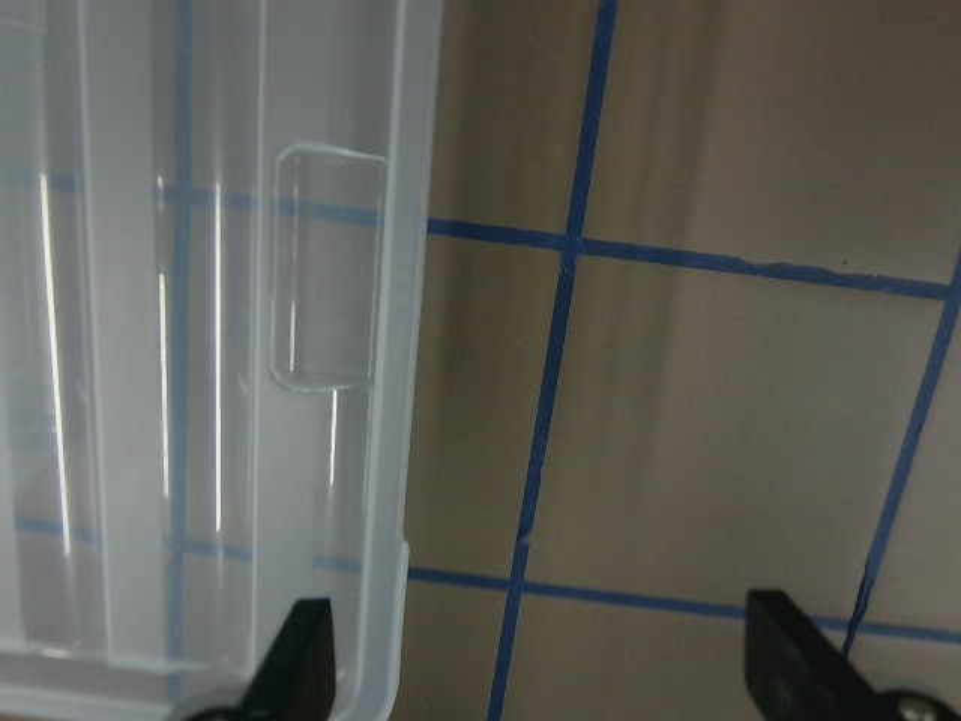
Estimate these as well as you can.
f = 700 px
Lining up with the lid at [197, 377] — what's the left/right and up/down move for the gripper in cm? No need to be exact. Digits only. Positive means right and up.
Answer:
(-20, +1)
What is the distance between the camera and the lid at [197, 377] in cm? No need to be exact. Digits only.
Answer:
45
